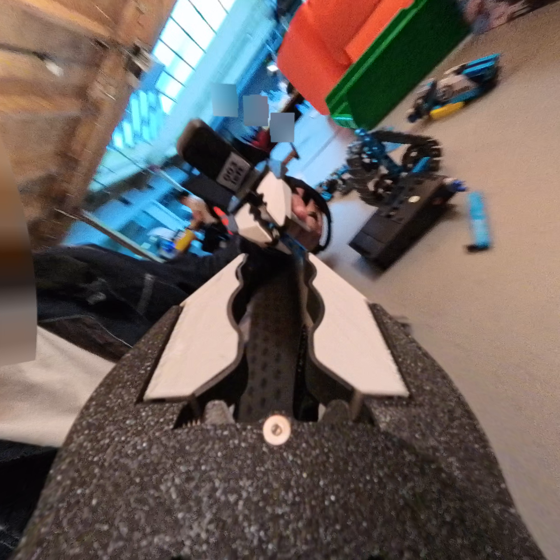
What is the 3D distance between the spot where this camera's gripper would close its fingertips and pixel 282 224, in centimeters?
3.8

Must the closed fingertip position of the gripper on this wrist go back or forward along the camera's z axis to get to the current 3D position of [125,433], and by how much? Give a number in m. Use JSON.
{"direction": "back", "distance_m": 0.098}

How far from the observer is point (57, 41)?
318.4cm

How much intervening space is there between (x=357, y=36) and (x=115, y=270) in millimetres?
792

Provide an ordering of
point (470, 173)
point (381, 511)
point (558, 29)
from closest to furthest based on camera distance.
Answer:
1. point (381, 511)
2. point (470, 173)
3. point (558, 29)

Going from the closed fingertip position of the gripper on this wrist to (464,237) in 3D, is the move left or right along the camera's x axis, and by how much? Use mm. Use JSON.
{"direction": "right", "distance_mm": 167}

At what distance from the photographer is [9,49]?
2.747 meters

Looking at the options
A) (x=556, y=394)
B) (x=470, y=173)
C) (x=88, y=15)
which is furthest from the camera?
(x=88, y=15)

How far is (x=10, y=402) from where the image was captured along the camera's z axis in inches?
9.19

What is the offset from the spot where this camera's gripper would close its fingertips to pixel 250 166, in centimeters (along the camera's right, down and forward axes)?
(-3.7, -12.8, 14.5)

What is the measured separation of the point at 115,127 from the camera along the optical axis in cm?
456.9

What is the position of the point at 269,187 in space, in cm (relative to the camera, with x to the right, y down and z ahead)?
(-1.0, -8.7, 22.3)

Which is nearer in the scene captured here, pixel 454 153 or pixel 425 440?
pixel 425 440

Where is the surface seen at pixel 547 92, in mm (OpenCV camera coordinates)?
(271, -190, 238)

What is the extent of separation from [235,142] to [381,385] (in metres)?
3.391

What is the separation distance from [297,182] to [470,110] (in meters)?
0.272

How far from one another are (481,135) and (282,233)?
0.281 metres

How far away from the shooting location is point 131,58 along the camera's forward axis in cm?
372.7

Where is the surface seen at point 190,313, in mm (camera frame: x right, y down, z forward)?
(-34, 13, 89)

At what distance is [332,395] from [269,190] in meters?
0.192

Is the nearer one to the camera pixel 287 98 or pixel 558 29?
pixel 558 29

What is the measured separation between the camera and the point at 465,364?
0.157m

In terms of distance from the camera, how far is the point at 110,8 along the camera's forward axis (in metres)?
3.510

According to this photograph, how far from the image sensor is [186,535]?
0.038 m

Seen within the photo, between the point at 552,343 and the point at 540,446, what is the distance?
0.056 m

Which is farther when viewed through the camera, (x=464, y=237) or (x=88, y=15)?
(x=88, y=15)

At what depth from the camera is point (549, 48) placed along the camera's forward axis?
0.891ft
